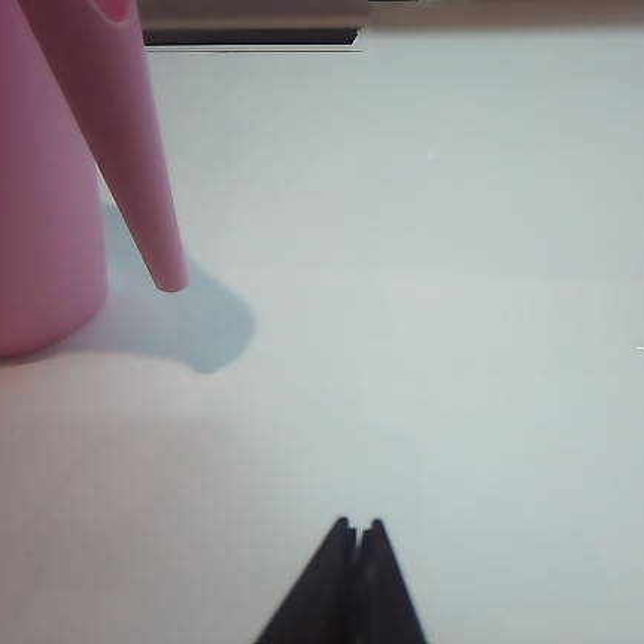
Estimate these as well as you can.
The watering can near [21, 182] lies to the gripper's left.
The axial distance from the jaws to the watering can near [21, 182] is 17.4 cm.
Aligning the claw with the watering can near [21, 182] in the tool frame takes 14.7 cm left and 2.0 cm down.
